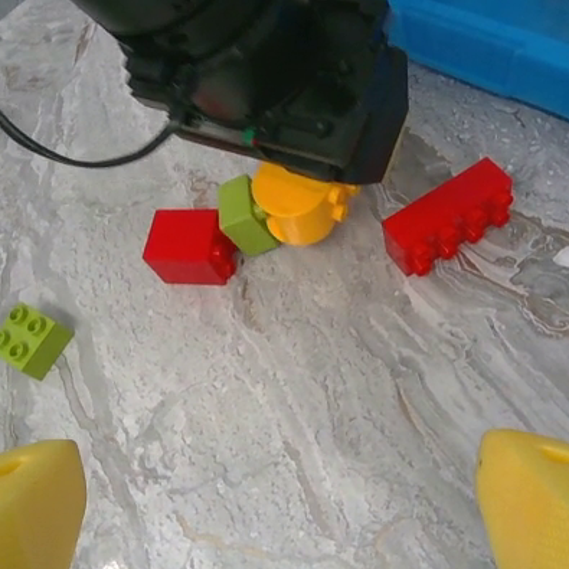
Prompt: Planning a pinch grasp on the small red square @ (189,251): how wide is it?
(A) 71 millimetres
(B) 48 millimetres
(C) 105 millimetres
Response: (B)

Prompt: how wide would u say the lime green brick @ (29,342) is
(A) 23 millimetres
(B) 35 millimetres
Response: (B)

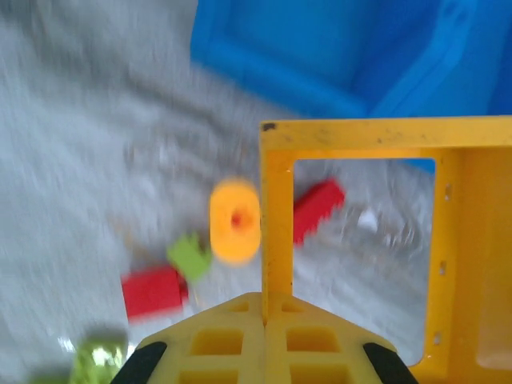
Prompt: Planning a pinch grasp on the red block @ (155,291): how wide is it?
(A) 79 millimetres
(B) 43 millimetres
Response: (B)

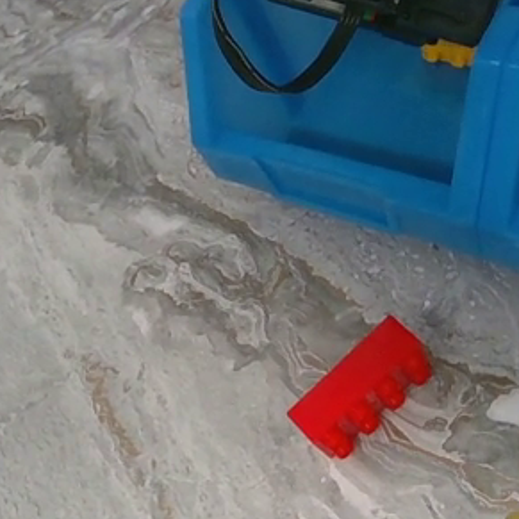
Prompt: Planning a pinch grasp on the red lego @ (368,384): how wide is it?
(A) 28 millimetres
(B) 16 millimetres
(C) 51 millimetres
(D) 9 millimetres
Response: (A)

